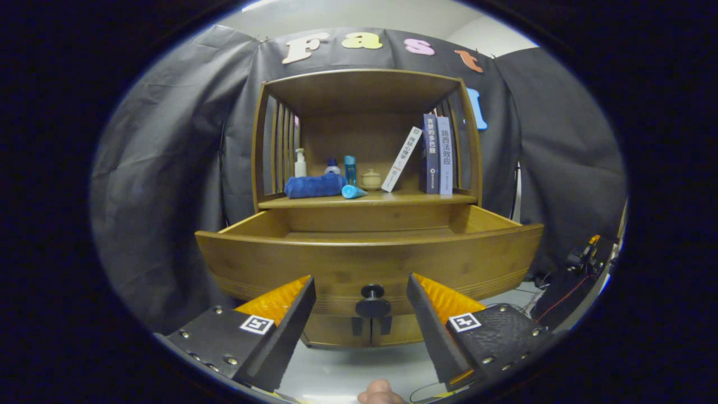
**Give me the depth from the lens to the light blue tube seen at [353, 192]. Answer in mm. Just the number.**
410

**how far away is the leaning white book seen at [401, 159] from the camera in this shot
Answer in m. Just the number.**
0.543

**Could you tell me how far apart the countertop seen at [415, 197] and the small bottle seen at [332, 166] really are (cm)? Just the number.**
37.1

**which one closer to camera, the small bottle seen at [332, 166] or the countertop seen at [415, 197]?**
countertop

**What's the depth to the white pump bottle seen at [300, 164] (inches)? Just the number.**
24.7

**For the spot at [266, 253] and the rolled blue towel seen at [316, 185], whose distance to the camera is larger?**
rolled blue towel seen at [316, 185]

